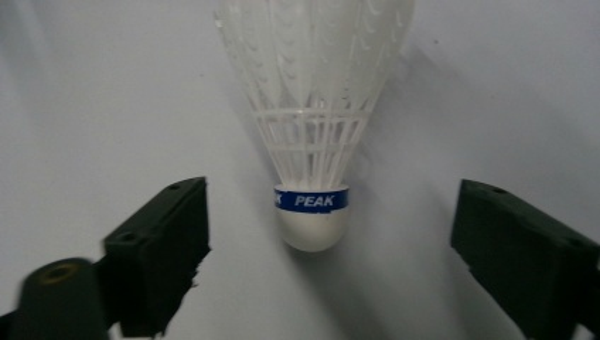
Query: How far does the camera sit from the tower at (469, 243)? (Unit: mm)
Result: can't see any tower
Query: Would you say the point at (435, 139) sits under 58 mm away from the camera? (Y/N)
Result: N
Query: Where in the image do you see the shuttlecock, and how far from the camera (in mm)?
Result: (312, 142), 93 mm
